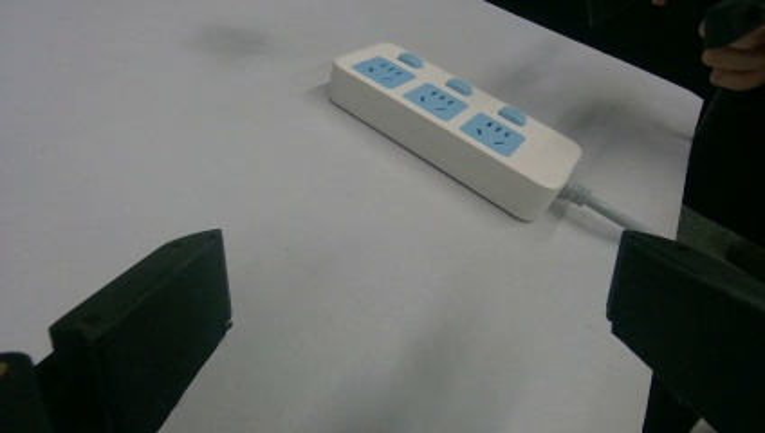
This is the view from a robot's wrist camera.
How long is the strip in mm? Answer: 165 mm
